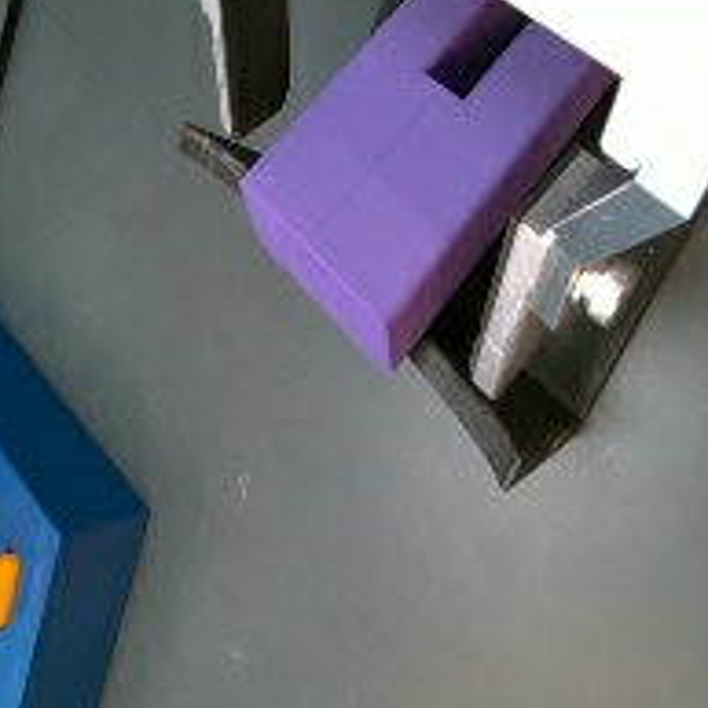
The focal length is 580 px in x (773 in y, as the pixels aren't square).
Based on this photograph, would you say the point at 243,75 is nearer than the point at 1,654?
Yes

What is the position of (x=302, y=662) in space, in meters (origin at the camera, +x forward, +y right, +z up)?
(0.241, -0.022, -0.096)

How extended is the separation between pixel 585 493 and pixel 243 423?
0.141m

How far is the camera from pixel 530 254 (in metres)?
0.108

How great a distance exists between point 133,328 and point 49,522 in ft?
0.270

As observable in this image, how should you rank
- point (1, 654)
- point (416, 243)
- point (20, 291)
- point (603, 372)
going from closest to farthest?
point (416, 243), point (603, 372), point (1, 654), point (20, 291)

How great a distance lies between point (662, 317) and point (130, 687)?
27.9cm

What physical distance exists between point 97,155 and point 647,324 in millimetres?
276

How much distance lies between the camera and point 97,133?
1.010 feet

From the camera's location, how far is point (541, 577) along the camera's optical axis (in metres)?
0.192

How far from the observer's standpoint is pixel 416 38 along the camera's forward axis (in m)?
0.159

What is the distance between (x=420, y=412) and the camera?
0.213 metres

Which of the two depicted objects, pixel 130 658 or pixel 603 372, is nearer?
pixel 603 372

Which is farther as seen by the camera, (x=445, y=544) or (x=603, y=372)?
(x=445, y=544)

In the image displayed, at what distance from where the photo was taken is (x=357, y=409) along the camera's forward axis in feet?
0.742

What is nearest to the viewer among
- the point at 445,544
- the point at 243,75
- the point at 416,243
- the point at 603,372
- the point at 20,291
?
the point at 416,243

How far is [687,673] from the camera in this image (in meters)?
0.171

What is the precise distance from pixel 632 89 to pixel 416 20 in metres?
0.086

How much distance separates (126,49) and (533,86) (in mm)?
233

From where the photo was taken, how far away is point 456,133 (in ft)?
0.477

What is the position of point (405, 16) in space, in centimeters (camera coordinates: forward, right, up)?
(16.3, 1.5, 7.3)

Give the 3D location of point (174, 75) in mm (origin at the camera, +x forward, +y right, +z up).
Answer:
(277, -89, 104)

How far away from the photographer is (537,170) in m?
0.151
